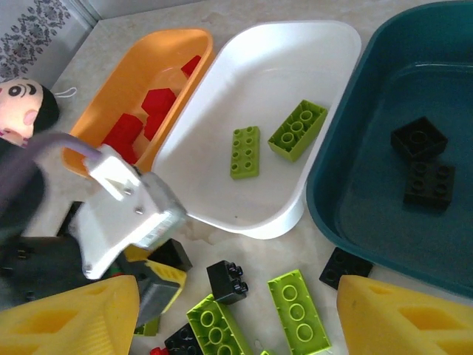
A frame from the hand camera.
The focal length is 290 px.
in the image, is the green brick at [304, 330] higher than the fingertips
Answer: No.
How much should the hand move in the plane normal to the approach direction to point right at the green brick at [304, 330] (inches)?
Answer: Go 2.1 in to the right and 5.4 in down.
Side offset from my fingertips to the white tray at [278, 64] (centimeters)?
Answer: Close to 5.5 cm to the right.
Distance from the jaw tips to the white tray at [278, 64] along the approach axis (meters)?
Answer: 0.337 m along the approach axis.
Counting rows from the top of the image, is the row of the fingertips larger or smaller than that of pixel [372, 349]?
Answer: The row number is smaller for the fingertips.
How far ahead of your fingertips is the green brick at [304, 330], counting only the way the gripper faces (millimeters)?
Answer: Close to 87 mm.
